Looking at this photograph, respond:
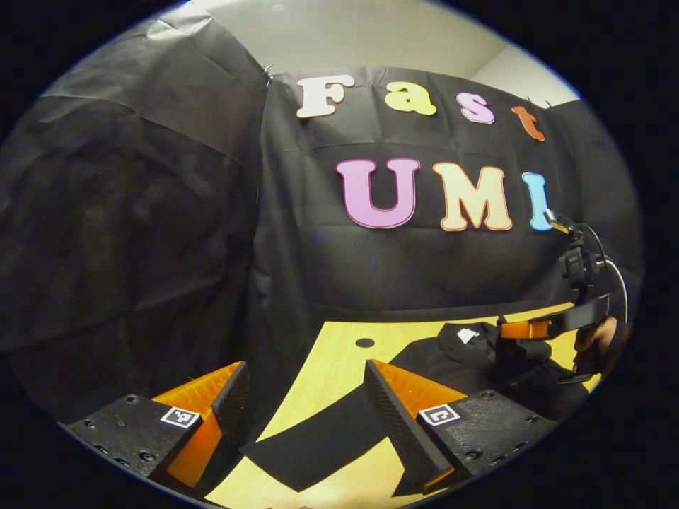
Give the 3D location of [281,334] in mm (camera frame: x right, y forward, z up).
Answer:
(-226, 832, -372)

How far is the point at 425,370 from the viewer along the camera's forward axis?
0.387m

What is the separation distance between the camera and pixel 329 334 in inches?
22.41

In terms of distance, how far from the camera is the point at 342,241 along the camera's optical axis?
81.0 cm

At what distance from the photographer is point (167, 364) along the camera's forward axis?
0.272m

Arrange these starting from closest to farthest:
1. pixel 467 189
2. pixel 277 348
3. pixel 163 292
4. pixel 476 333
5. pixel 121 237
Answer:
pixel 121 237 < pixel 163 292 < pixel 476 333 < pixel 467 189 < pixel 277 348

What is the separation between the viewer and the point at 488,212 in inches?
27.92

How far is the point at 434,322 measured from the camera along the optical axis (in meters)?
0.615

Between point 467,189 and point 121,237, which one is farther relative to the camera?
point 467,189

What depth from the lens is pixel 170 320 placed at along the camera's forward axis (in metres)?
0.306

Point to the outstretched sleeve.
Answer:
(321, 435)

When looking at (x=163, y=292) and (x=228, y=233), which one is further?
(x=228, y=233)

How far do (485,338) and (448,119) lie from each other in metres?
0.918

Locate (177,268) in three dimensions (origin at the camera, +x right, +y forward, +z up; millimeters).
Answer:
(-302, 341, -29)

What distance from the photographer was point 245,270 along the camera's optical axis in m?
0.668

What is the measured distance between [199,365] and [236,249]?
0.380 metres

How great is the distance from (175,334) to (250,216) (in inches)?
20.06

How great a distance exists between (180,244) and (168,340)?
21.2 cm
